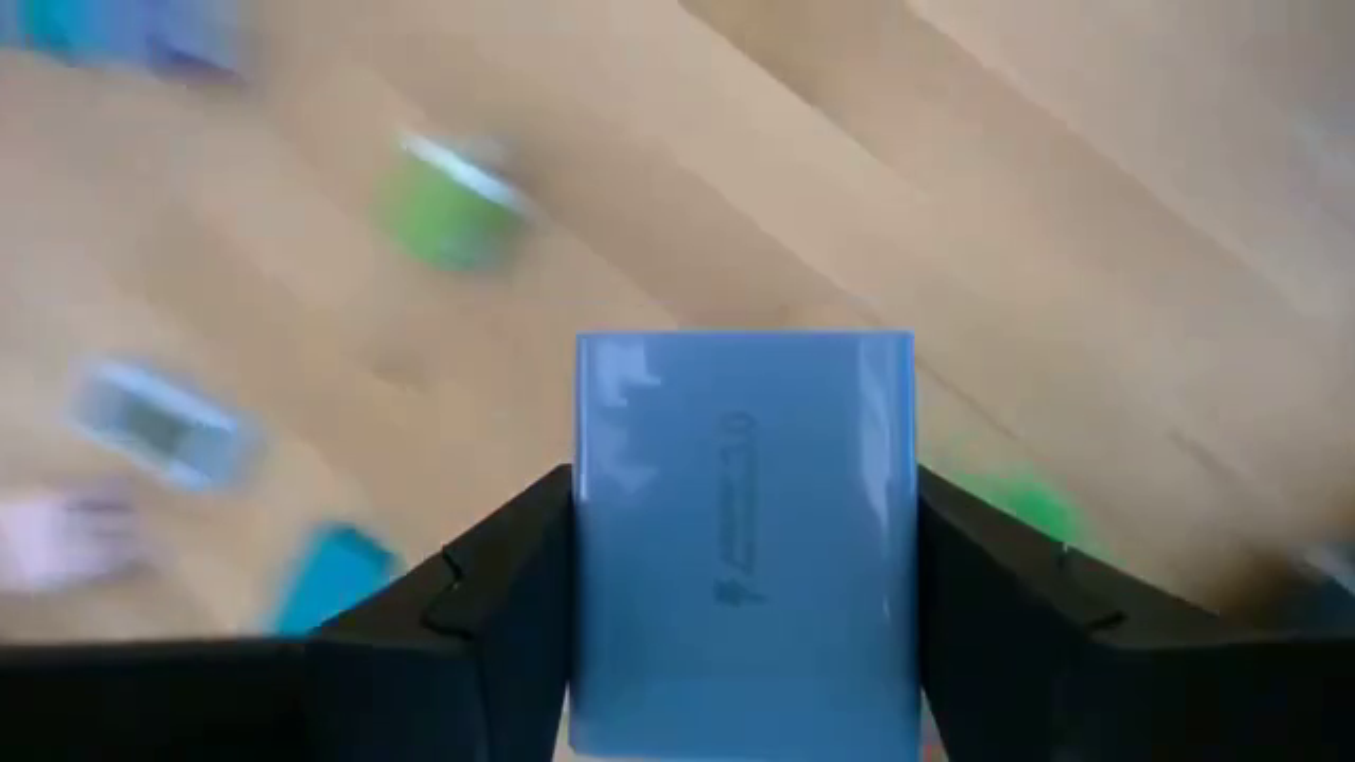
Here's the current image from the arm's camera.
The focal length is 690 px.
In this photo, the way the green charger block at (x=454, y=208) must go, left or right, to reach the glossy blue block at (x=746, y=462) is right.
Distance to the camera of the glossy blue block at (x=746, y=462), compared with the green charger block at (x=454, y=208): closer.
The way the glossy blue block at (x=746, y=462) must go, vertically in the frame, to land at the green charger block at (x=454, y=208) is up.
